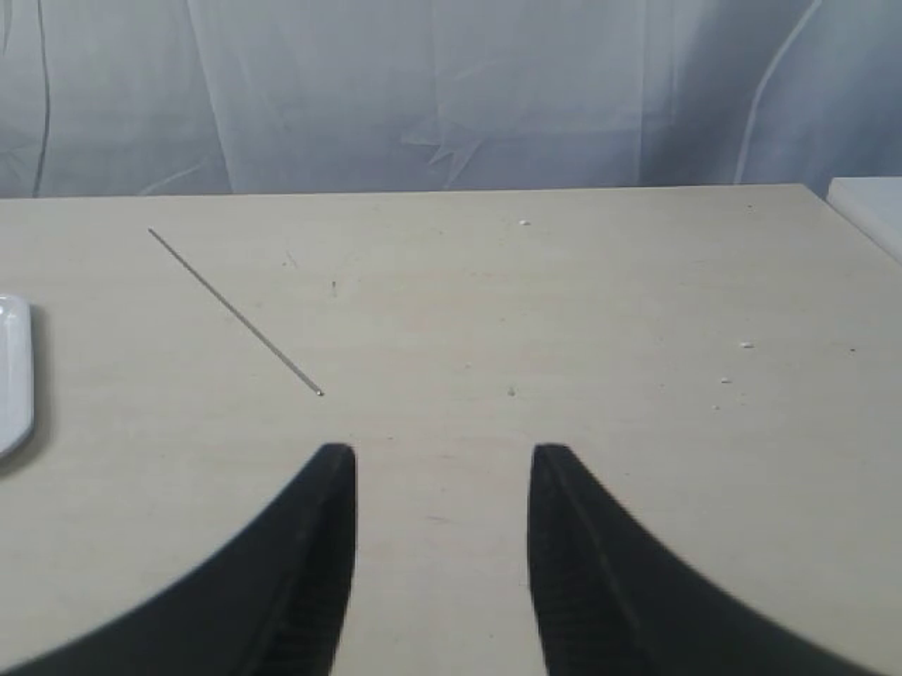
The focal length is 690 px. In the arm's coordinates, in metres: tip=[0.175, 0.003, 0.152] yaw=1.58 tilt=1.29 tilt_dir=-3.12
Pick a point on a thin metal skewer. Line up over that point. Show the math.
Thin metal skewer: at (271, 345)
Spot straight below the gripper: below the picture
Offset right in the picture: about -0.121 m
Offset up in the picture: about 0.281 m
Picture right, in the arm's axes = (cos(yaw), sin(yaw)) = (cos(1.58), sin(1.58)) = (-0.009, 1.000)
Picture up, in the arm's axes = (-sin(yaw), cos(yaw)) = (-1.000, -0.009)
Move = offset right * picture right + offset up * picture up = -0.121 * (-0.009, 1.000) + 0.281 * (-1.000, -0.009) = (-0.280, -0.124) m
Target = tip + move = (0.175, 0.003) + (-0.280, -0.124) = (-0.105, -0.121) m
Distance to move = sqrt((-0.280)^2 + (-0.124)^2) = 0.306 m
Lined up to begin with (within 0.02 m)? 0.306 >= 0.02, so no
